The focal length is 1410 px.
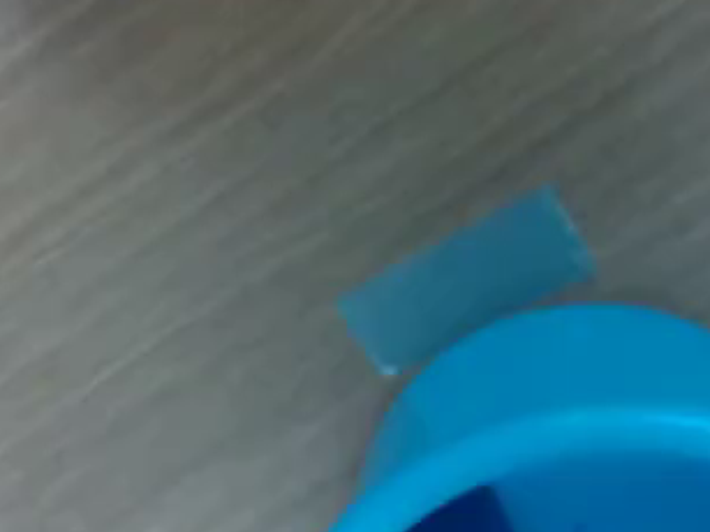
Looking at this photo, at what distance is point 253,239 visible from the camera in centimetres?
25.1

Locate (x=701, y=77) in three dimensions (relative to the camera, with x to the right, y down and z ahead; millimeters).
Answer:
(58, -32, 237)

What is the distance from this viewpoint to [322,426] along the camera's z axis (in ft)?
0.854

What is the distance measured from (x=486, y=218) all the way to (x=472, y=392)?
4.6 centimetres

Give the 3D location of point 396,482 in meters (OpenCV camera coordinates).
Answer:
(0.005, 0.028, 0.183)

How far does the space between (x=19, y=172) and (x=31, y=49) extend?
22mm

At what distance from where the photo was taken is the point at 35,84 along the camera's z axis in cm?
24.7

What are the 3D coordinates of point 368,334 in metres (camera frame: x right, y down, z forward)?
(0.003, 0.012, 0.255)

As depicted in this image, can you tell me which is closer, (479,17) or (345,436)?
(479,17)

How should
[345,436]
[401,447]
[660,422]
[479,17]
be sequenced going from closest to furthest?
1. [660,422]
2. [401,447]
3. [479,17]
4. [345,436]

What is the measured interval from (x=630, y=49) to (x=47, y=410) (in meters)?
0.124

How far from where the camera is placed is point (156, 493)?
26.7cm

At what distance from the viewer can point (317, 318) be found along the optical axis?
255 millimetres

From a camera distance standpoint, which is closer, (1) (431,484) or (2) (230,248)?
(1) (431,484)

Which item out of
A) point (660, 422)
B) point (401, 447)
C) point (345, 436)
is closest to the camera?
point (660, 422)

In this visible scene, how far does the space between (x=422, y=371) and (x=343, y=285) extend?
21 mm

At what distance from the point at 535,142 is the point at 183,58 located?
2.45 inches

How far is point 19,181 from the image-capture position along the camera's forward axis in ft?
0.828

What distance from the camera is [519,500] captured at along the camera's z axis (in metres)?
0.255

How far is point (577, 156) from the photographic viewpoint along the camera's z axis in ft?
0.795

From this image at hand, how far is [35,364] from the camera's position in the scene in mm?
262
